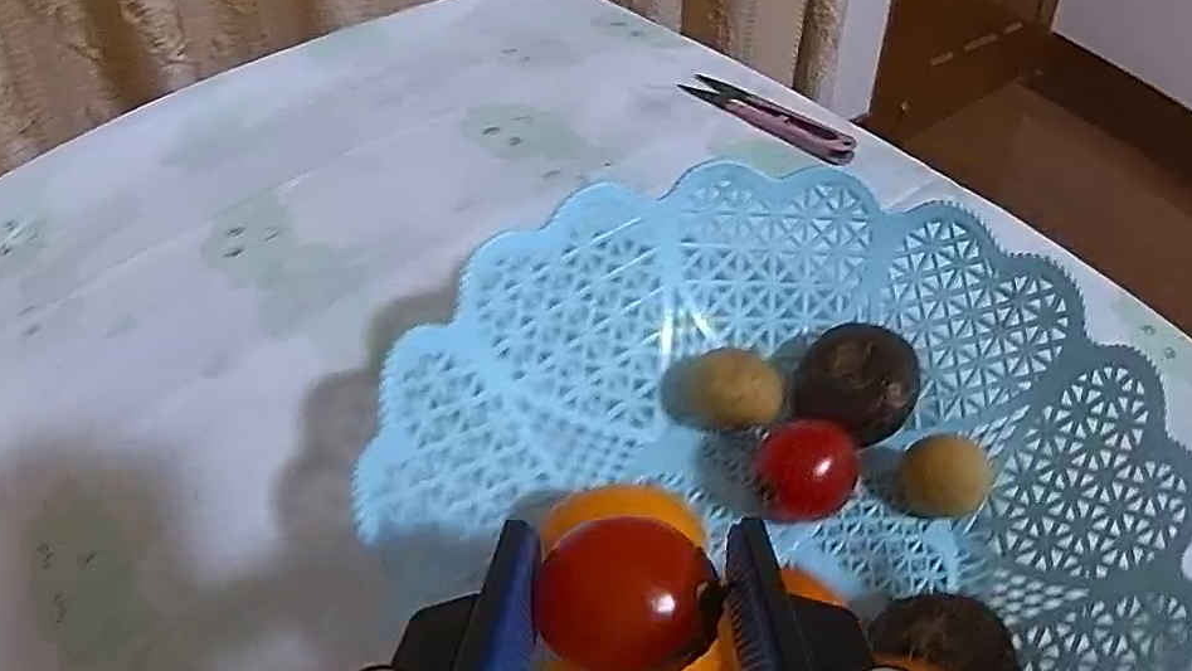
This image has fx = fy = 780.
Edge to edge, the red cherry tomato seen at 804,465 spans 0.028m.
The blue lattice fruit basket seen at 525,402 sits 0.220m from the camera.
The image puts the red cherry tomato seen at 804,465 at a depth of 0.201m.
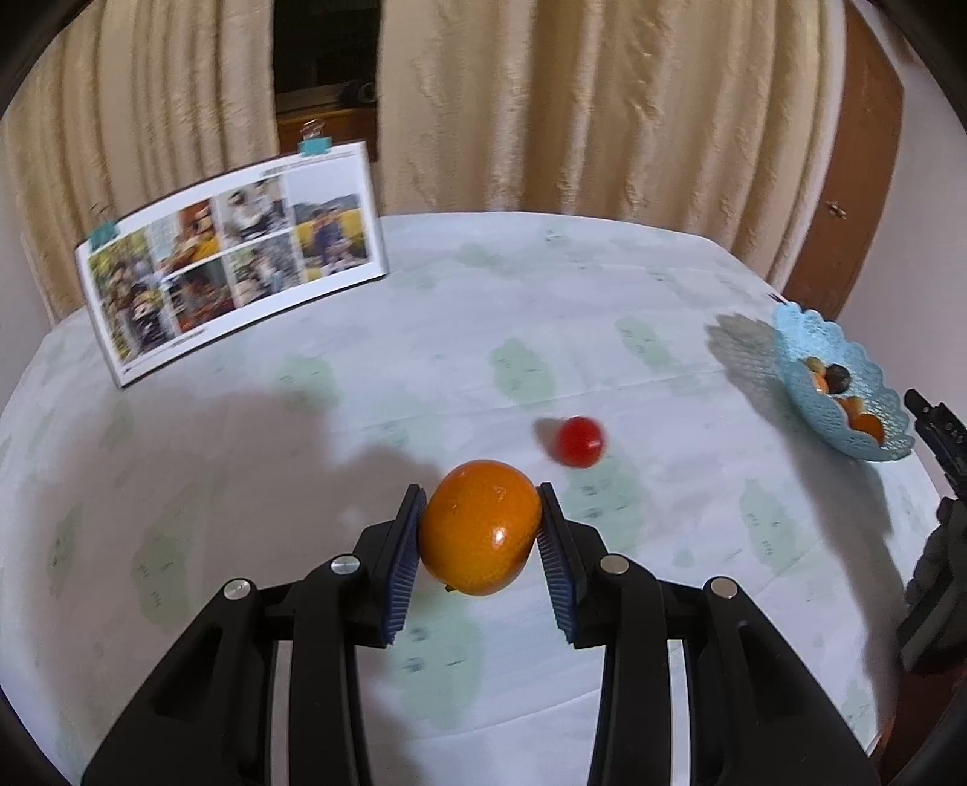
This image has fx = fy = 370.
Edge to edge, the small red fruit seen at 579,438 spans 0.027m.
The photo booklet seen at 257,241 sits 0.261m from the camera.
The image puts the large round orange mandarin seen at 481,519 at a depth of 0.094m.
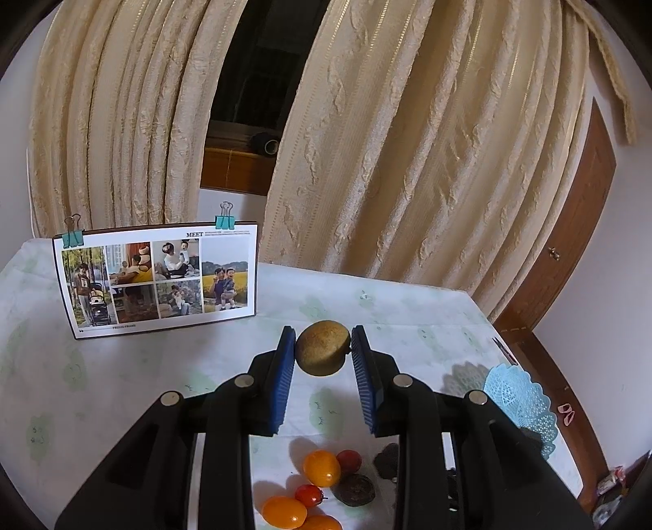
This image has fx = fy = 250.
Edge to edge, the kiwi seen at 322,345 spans 0.023m.
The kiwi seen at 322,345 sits 0.109m from the camera.
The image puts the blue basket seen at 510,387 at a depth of 0.342m.
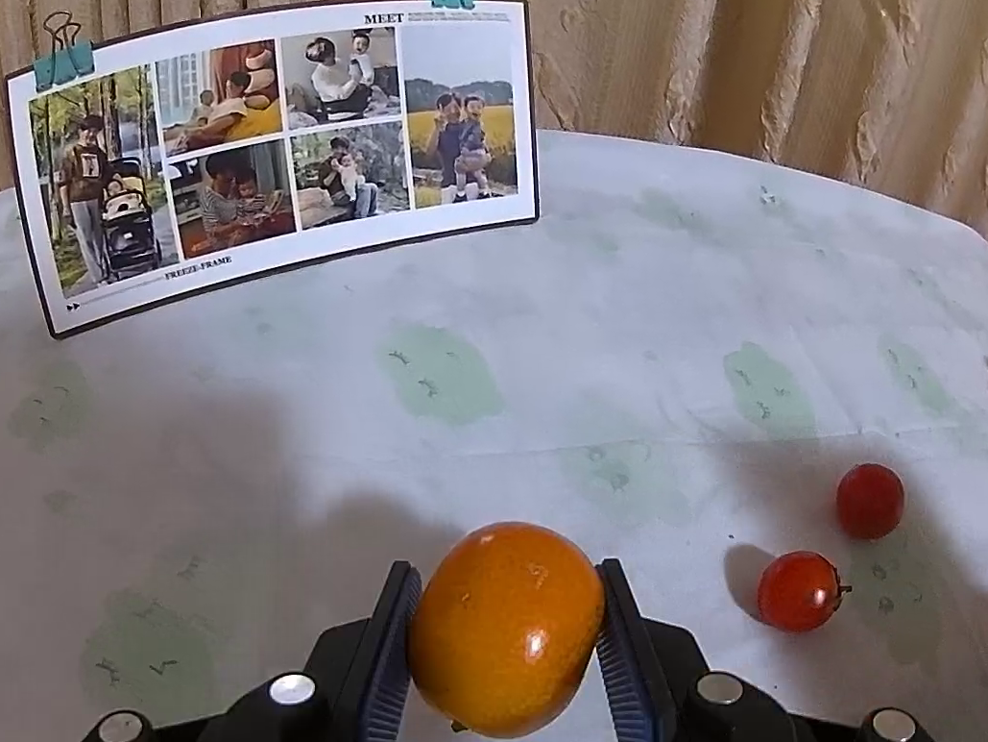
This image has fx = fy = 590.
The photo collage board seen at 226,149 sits 0.249m from the camera.
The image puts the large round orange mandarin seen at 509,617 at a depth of 0.093m.
